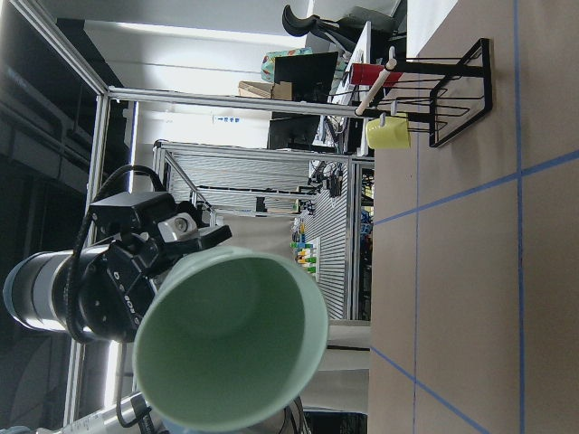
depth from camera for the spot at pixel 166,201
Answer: 10.3 in
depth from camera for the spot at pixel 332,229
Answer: 94.2 in
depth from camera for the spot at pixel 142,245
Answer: 11.2 in
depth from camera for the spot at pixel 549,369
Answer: 20.8 in
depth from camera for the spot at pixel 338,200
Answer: 88.6 in
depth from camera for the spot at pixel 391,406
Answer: 44.4 in
